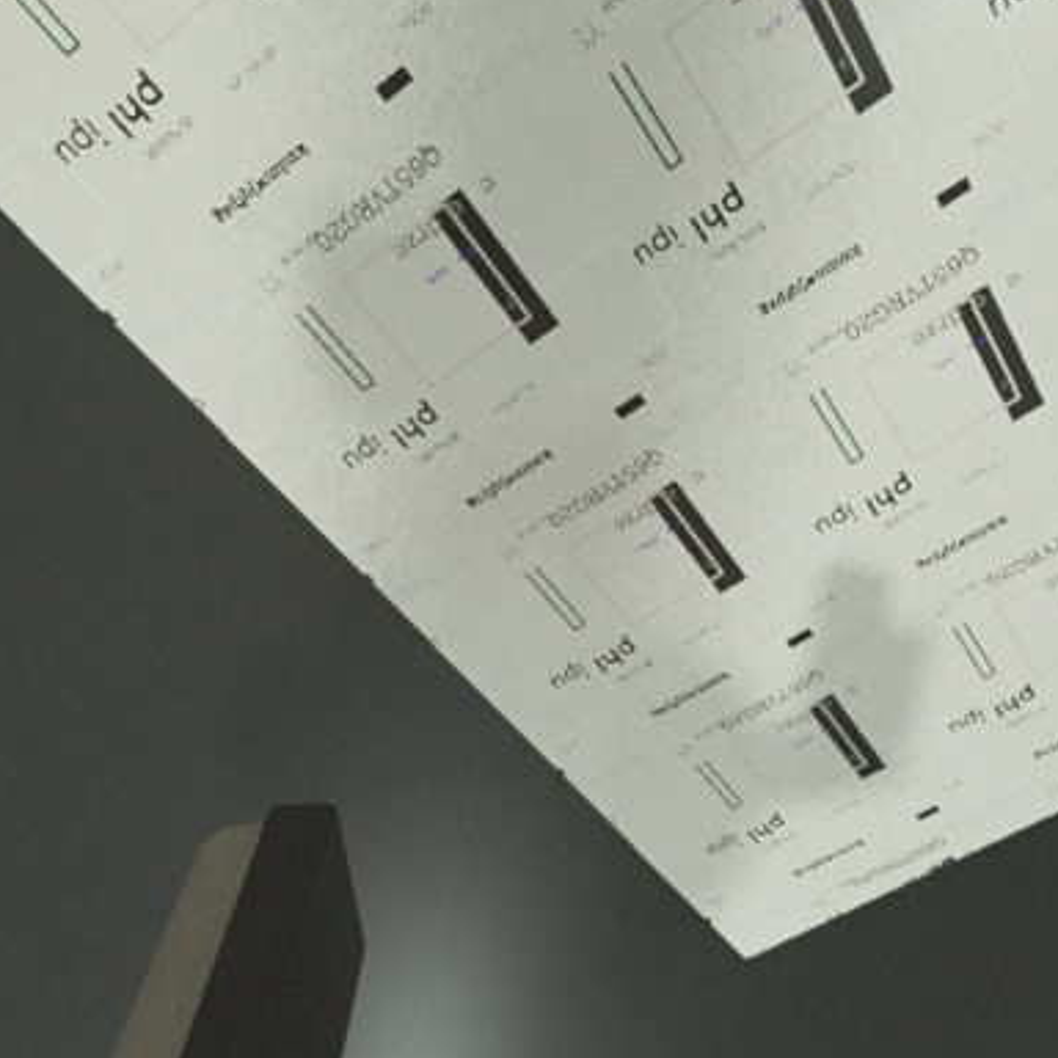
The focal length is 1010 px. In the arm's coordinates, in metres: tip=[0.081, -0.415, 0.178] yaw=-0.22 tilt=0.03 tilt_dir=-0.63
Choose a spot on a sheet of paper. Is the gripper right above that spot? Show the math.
Sheet of paper: pixel (739, 296)
Where the gripper would land: (651, 414)
Gap right in the picture: about 0.017 m
Gap up in the picture: about 0.024 m
Picture right, in the arm's axes = (cos(yaw), sin(yaw)) = (cos(-0.22), sin(-0.22)) = (0.976, -0.218)
Picture up, in the arm's axes = (-sin(yaw), cos(yaw)) = (0.218, 0.976)
Move = gap right * picture right + gap up * picture up = 0.017 * (0.976, -0.218) + 0.024 * (0.218, 0.976) = (0.022, 0.020) m
New position = tip + move = (0.081, -0.415) + (0.022, 0.020) = (0.103, -0.395) m
Length of the move = sqrt(0.022^2 + 0.020^2) = 0.030 m
Lined up (within 0.02 m)? 0.030 >= 0.02, so no
